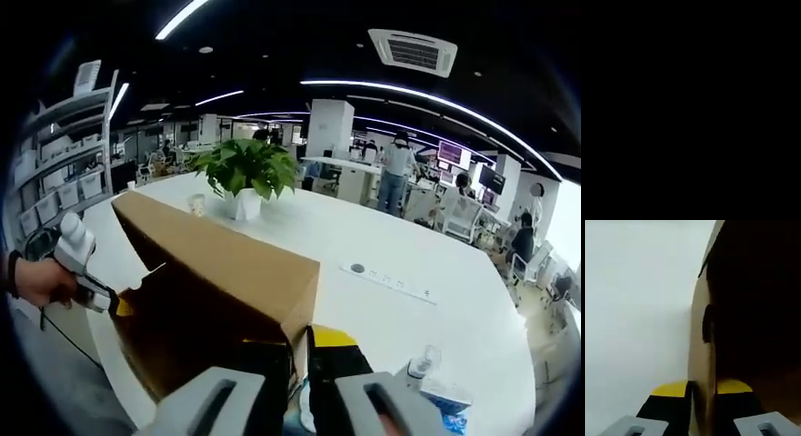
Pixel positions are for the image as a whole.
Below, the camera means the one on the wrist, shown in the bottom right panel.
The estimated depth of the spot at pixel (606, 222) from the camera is 29.0 cm.
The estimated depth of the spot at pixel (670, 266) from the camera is 24.3 cm.
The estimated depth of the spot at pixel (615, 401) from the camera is 14.1 cm.
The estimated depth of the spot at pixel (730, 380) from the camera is 9.8 cm.
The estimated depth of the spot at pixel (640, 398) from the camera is 14.8 cm.
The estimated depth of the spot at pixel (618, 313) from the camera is 18.8 cm.
